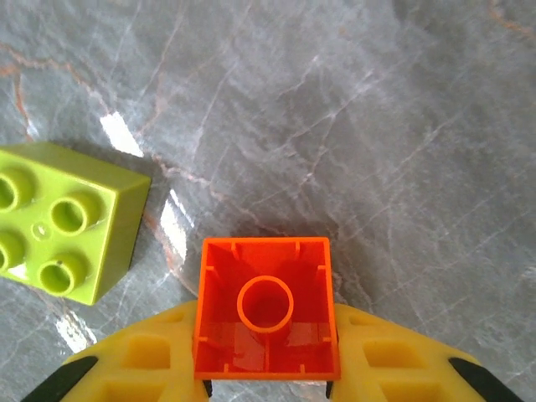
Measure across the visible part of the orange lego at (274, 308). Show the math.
Physical size ≈ 3.0 cm
Opposite edges: (198, 308), (333, 308)
Size in pixels = 333 - 198 = 135 px
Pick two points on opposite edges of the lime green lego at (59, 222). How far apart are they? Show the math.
Physical size ≈ 3.6 cm
Opposite edges: (43, 289), (78, 152)
Size in pixels = √((78 - 43)² + (289 - 152)²) = 141 px
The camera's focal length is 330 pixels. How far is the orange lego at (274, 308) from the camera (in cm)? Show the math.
Depth = focal length × physical size / size in pixels = 330 × 3.0 / 135 = 7.3 cm
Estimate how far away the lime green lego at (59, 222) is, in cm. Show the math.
Depth = focal length × physical size / size in pixels = 330 × 3.6 / 141 = 8.4 cm
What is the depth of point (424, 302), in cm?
9.7
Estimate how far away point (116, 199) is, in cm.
7.5
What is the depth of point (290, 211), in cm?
9.3
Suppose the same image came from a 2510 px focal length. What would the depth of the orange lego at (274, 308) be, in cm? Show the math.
Depth = focal length × physical size / size in pixels = 2510 × 3.0 / 135 = 55.8 cm
